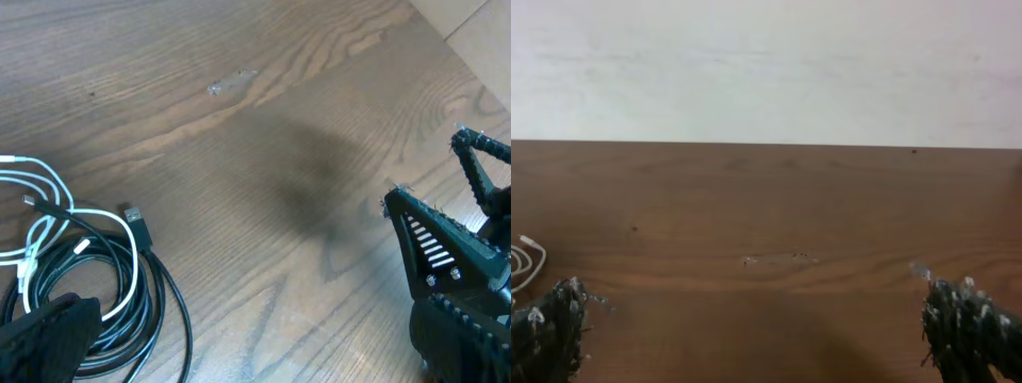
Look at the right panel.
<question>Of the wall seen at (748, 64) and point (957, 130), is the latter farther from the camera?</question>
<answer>Yes</answer>
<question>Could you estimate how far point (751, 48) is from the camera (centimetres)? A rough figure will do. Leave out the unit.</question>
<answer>54</answer>
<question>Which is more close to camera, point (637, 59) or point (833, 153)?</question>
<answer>point (637, 59)</answer>
